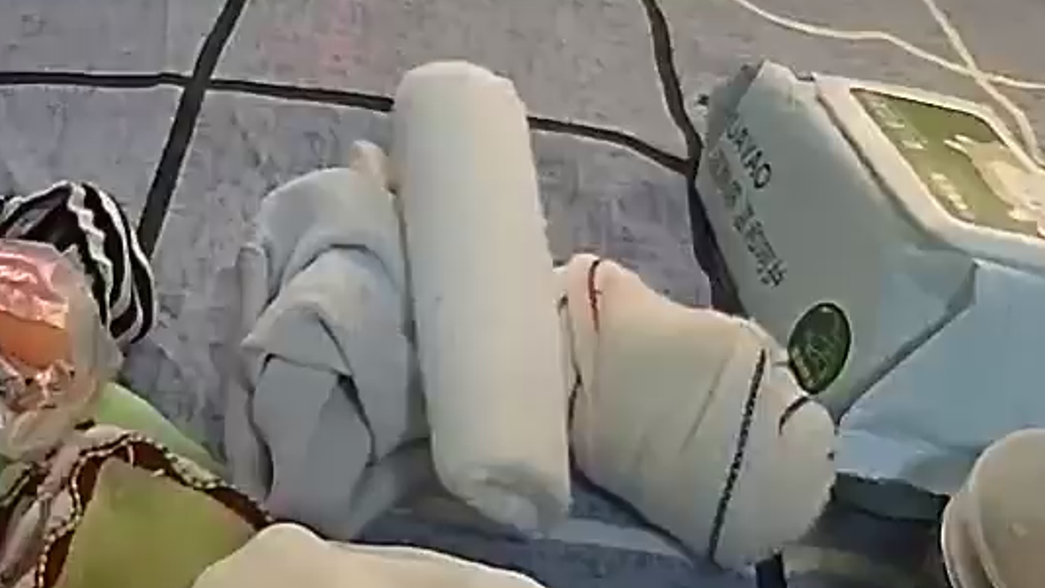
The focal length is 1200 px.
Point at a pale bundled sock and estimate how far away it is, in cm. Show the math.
Location: (690, 417)
Opposite edges: (563, 328), (823, 506)
Apparent size = √((823 - 563)² + (506 - 328)²) = 315 px
True size ≈ 6.9 cm
Distance = focal length · true size / apparent size = 1200 · 6.9 / 315 = 26.3 cm
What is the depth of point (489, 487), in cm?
22.9
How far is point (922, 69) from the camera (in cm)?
47.6
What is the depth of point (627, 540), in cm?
26.9
